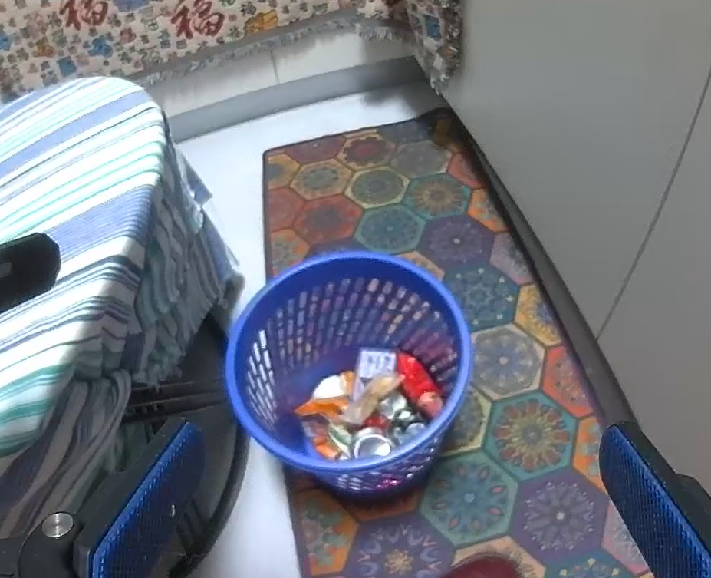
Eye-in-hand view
Please tell me the depth of the spot at x=426, y=490 as seen from the camera. Answer in a sentence.

The scene depth at the spot at x=426, y=490 is 0.620 metres.

Please tell me the depth of the spot at x=224, y=303 as seen from the camera. Answer in a sentence.

The scene depth at the spot at x=224, y=303 is 0.840 metres.

Please tell me the depth of the spot at x=498, y=393 as seen from the camera. Answer in a sentence.

The scene depth at the spot at x=498, y=393 is 0.683 metres.

Please tell me the depth of the spot at x=229, y=303 as seen from the camera. Answer in a sentence.

The scene depth at the spot at x=229, y=303 is 0.843 metres.

Please tell me the depth of the spot at x=496, y=536 as seen from the camera. Answer in a sentence.

The scene depth at the spot at x=496, y=536 is 0.565 metres.

Please tell me the depth of the spot at x=31, y=478 as seen from the camera. Answer in a sentence.

The scene depth at the spot at x=31, y=478 is 0.255 metres.

The spot at x=375, y=75 is less than 0.9 metres from camera, true?

No

